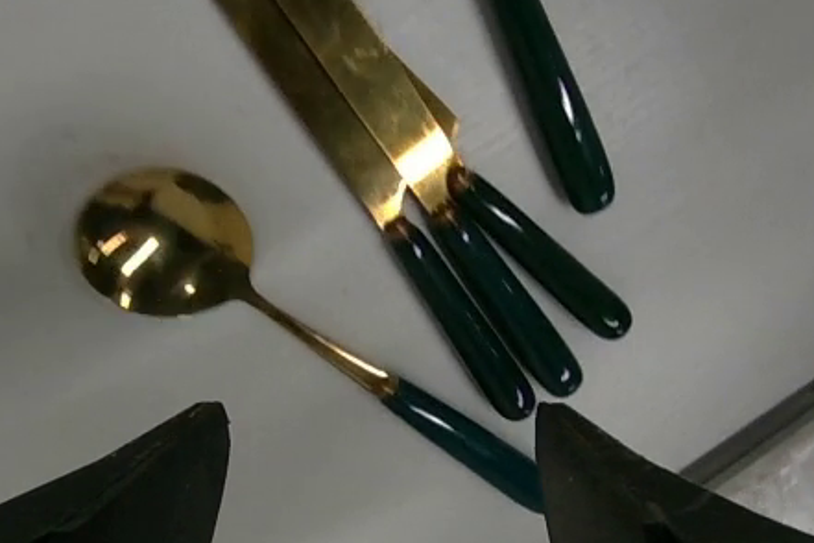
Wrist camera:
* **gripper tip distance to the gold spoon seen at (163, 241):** 7.6 centimetres
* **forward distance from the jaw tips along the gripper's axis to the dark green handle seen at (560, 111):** 9.0 centimetres
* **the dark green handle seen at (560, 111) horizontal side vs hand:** right
